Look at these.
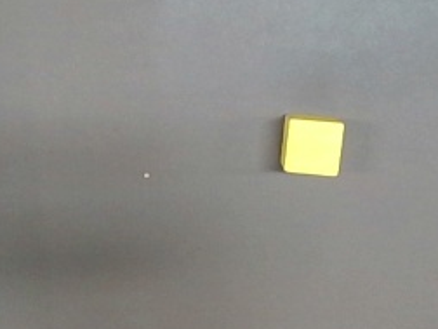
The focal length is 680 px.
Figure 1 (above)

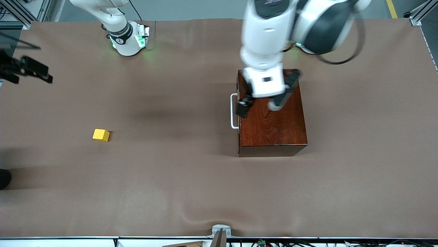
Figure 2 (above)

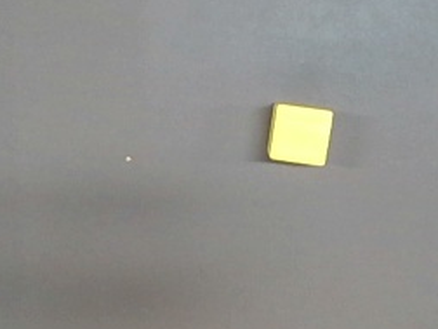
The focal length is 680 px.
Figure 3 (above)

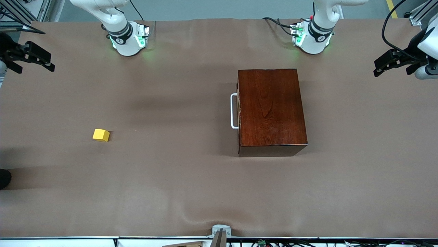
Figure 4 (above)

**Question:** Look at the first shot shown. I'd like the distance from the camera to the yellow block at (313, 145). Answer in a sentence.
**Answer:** As far as I can tell, the yellow block at (313, 145) is 611 mm from the camera.

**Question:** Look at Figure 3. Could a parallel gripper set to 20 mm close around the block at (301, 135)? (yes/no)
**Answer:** No

